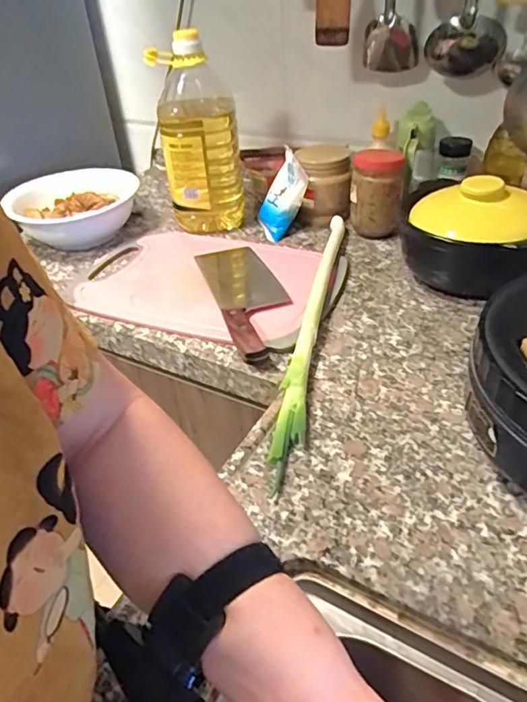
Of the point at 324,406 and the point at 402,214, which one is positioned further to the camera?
the point at 402,214

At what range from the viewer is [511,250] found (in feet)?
2.19

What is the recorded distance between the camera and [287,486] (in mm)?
518

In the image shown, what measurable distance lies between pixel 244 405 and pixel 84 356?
18.26 inches

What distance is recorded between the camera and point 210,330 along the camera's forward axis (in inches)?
29.02

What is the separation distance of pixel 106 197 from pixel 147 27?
40.6 cm

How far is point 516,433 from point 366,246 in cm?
54.5

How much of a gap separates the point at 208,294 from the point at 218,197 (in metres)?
0.24

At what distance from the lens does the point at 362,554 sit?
1.493ft

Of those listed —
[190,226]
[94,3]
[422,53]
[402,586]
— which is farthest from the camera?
[94,3]

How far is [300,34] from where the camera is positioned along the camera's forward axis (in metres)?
1.00

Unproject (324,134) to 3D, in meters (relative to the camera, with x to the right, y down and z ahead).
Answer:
(0.125, -0.443, 1.075)

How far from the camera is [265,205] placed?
0.99 meters

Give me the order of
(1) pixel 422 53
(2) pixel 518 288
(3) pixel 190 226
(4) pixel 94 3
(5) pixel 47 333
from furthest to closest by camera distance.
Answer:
(4) pixel 94 3 > (3) pixel 190 226 > (1) pixel 422 53 > (2) pixel 518 288 > (5) pixel 47 333

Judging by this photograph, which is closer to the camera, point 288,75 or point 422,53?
point 422,53

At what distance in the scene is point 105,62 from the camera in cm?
126.1

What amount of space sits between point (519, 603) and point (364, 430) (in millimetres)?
213

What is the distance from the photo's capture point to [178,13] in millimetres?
1097

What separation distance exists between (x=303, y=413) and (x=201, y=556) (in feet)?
1.02

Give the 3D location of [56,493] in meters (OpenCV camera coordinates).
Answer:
(-0.099, 0.069, 0.253)

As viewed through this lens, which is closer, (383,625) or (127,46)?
(383,625)

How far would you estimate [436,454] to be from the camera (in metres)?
0.54

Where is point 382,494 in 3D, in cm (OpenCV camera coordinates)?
(11.4, 13.7, 50.3)
